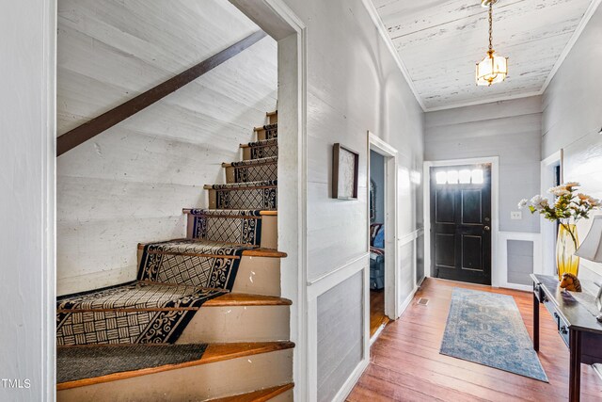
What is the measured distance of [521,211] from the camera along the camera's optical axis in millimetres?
4238

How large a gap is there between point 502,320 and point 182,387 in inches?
132

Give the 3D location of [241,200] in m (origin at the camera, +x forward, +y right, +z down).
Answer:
(2.07, -0.44, -0.01)

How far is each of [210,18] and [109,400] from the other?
256 cm

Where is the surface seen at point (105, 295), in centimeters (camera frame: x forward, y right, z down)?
(147, -102, 49)

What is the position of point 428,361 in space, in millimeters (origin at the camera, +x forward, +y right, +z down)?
(2340, 1061, 1339)

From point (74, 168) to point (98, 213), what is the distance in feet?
0.87

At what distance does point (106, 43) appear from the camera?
1620 mm

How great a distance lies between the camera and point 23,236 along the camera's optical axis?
1.80 feet

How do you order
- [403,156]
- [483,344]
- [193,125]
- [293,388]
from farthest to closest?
[403,156] > [483,344] > [193,125] > [293,388]

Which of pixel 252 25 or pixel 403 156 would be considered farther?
pixel 403 156

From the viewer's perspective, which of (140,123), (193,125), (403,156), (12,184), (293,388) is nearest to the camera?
(12,184)

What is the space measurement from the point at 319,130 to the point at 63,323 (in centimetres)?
155

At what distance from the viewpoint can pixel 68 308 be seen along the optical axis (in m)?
1.28

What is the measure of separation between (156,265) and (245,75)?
6.00 feet

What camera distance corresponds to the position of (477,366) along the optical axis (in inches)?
89.2

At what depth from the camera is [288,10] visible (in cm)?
133

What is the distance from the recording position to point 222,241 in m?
1.90

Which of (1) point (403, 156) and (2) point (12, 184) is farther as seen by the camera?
(1) point (403, 156)

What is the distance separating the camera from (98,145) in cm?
160

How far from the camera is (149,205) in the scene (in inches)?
72.8

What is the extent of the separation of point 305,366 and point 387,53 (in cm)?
291
